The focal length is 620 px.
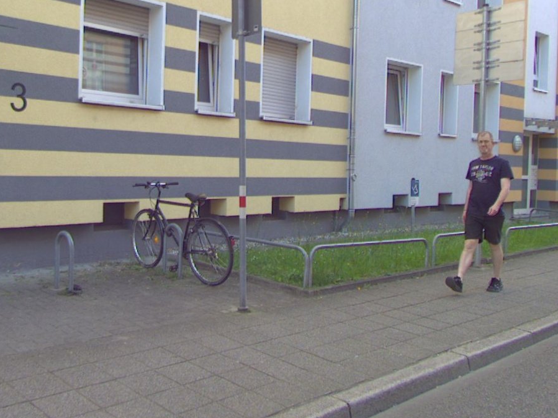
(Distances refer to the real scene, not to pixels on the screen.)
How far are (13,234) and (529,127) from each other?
1450 cm

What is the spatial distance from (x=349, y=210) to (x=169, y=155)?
14.7ft

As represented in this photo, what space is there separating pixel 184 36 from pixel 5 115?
2.83 metres

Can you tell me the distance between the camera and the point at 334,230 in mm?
11209

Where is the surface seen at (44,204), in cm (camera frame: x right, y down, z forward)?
(-266, -3, 669)

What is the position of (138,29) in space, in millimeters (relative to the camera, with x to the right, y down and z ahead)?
(-1839, -2281, 7838)

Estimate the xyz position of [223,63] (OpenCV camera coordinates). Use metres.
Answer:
(-0.83, -2.08, 9.04)

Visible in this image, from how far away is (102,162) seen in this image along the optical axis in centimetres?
726

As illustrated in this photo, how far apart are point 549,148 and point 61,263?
1498cm

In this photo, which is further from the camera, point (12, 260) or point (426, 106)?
point (426, 106)

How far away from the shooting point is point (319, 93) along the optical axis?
10.5 metres

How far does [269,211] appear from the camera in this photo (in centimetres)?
985

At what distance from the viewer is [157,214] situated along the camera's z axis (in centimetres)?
730

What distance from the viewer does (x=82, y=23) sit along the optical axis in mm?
6872

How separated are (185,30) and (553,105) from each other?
12676mm

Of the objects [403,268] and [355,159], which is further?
[355,159]

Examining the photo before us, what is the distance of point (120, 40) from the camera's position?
25.8ft

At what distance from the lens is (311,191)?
10502 millimetres

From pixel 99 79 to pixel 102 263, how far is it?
227 cm

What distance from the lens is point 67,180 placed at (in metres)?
6.86

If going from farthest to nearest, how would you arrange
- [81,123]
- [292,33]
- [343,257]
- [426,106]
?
[426,106] → [292,33] → [343,257] → [81,123]

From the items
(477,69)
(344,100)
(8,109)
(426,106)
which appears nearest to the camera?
(8,109)

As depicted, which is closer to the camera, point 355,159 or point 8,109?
point 8,109
